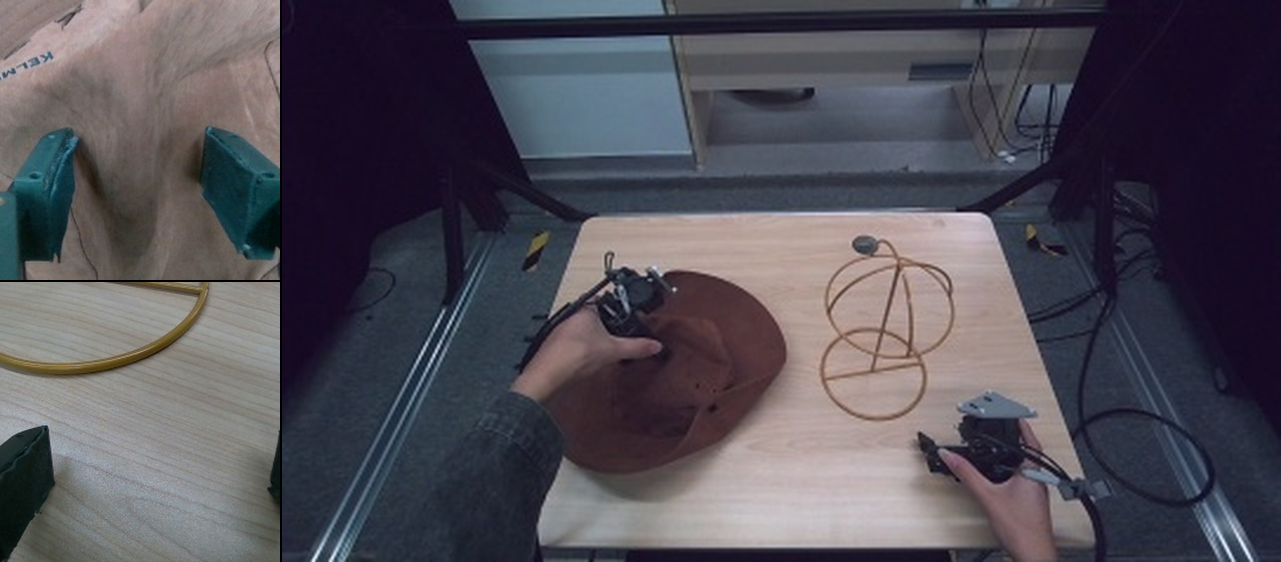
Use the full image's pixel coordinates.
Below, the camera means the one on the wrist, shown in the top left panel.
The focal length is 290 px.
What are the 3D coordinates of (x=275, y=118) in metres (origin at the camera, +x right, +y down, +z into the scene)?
(0.058, -0.009, 0.132)

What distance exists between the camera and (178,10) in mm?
105

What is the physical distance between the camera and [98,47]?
105 mm

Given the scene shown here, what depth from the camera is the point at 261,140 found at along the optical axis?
13.3 centimetres

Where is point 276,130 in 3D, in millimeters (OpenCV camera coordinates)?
(59, -4, 132)

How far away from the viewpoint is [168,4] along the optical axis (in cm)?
10.5

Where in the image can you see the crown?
(158,107)

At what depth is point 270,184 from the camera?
0.08 meters

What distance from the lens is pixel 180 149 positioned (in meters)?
0.14

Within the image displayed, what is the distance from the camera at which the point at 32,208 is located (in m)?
0.07

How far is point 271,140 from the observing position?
13.3 centimetres
